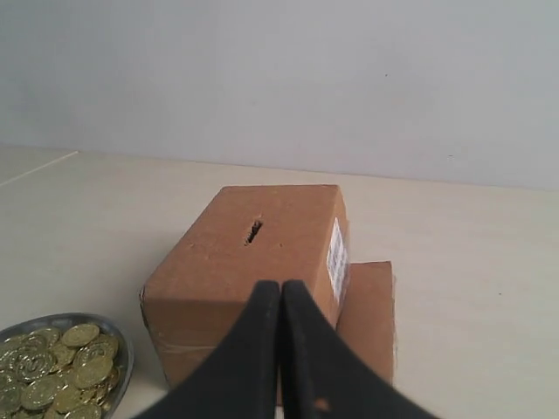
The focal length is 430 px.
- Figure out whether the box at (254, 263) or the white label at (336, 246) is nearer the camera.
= box
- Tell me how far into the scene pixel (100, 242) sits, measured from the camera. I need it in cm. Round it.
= 63
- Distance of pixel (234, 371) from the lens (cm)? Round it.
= 7
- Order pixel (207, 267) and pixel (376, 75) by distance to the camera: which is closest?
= pixel (207, 267)
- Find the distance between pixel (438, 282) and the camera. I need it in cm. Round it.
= 46
